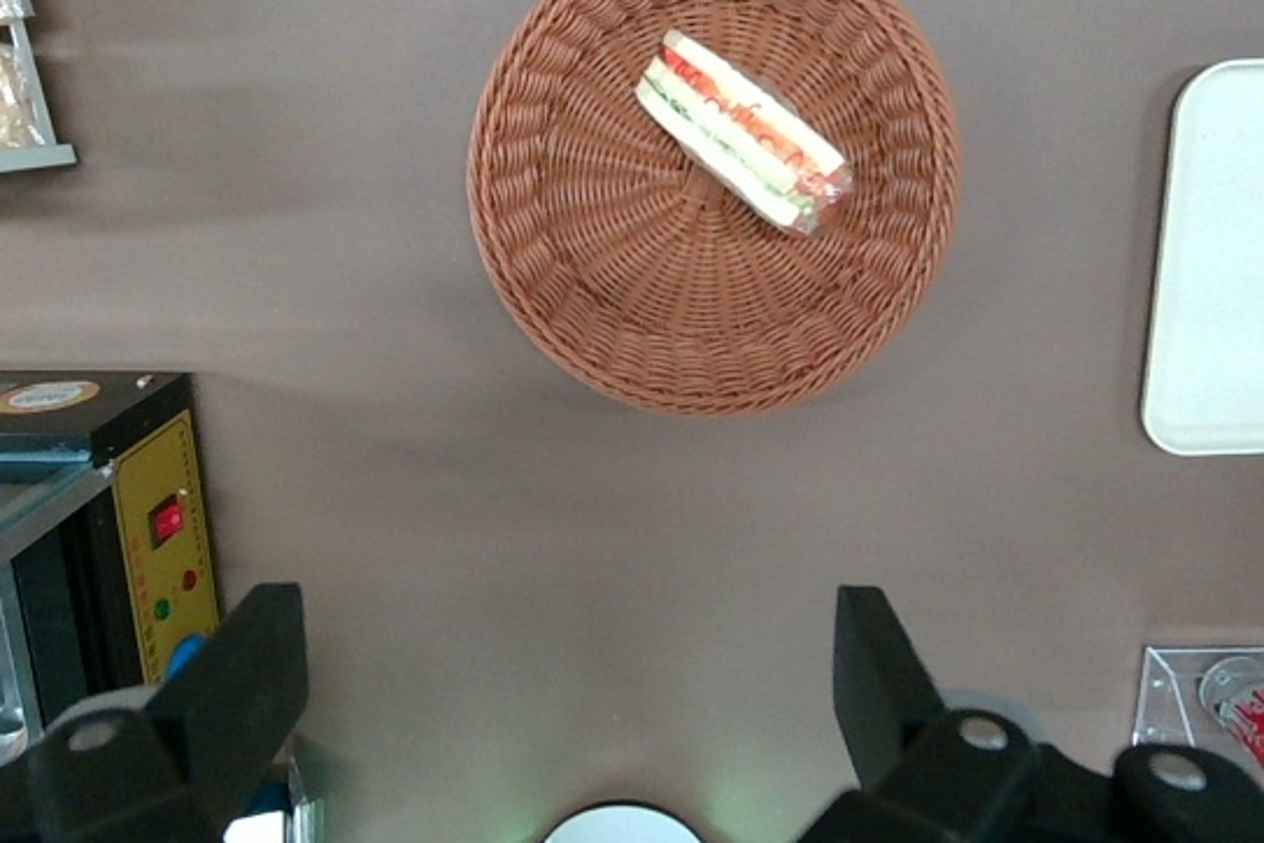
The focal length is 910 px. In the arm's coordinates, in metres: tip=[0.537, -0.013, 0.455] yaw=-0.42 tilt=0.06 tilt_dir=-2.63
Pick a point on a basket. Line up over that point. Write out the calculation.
Basket: at (634, 268)
Spot straight below the gripper: (645, 248)
Offset right in the picture: about -0.007 m
Offset up in the picture: about -0.014 m
Picture right, in the arm's axes = (cos(yaw), sin(yaw)) = (cos(-0.42), sin(-0.42)) = (0.913, -0.408)
Picture up, in the arm's axes = (-sin(yaw), cos(yaw)) = (0.408, 0.913)
Move = offset right * picture right + offset up * picture up = -0.007 * (0.913, -0.408) + (-0.014) * (0.408, 0.913) = (-0.012, -0.010) m
New position = tip + move = (0.537, -0.013) + (-0.012, -0.010) = (0.525, -0.023) m
Length of the move = sqrt((-0.012)^2 + (-0.010)^2) = 0.016 m
Lined up already (within 0.02 m)? 0.016 < 0.02, so yes
